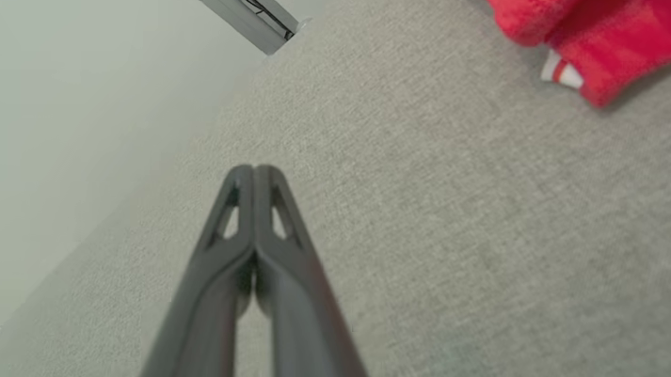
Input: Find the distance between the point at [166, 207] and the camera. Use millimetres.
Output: 366
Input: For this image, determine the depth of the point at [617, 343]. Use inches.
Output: 5.1
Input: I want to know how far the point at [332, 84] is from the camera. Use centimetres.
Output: 27.8
